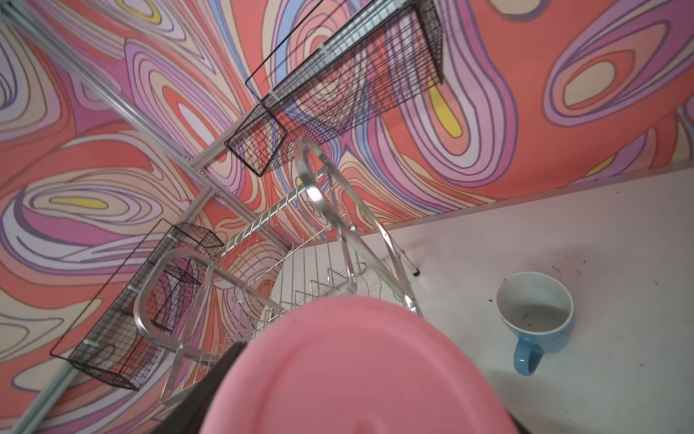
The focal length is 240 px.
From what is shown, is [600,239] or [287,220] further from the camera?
[287,220]

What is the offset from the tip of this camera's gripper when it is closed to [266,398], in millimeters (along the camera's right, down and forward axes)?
(-13, -15, -44)

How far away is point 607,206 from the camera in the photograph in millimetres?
421

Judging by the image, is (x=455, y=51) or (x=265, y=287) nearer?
(x=455, y=51)

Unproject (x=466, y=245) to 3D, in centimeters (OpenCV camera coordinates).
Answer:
(29.8, 6.2, 54.0)

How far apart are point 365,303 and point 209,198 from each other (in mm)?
920

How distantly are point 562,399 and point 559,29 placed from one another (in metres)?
0.483

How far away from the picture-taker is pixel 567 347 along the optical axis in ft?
1.138

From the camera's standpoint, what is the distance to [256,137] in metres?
0.667

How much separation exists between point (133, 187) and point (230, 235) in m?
0.313

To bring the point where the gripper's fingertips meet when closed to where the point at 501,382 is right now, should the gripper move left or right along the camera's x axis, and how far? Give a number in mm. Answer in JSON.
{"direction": "right", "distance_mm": 258}

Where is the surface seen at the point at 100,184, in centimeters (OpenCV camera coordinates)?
(-62.1, -8.1, 64.7)

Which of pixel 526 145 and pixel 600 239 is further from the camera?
pixel 526 145

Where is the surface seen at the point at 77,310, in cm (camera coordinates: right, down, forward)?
(-60.4, 20.9, 57.1)

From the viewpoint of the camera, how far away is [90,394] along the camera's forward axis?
562 millimetres

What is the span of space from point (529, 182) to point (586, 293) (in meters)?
0.237

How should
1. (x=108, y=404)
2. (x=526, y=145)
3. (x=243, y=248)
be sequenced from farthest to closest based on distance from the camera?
(x=243, y=248) > (x=108, y=404) > (x=526, y=145)

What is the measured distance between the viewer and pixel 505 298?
35.5 cm

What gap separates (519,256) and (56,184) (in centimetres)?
104.2

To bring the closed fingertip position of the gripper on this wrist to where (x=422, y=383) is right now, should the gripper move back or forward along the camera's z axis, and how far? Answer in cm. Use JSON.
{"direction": "back", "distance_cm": 4.4}

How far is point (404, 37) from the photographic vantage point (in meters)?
0.418

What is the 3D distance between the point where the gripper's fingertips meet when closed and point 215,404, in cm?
5.2

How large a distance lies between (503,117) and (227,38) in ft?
1.888

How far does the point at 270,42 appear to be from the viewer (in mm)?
492

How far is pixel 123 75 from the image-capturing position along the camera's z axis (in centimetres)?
65.0

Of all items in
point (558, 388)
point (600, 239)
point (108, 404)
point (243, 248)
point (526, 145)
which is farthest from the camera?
point (243, 248)

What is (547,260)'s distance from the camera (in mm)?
426
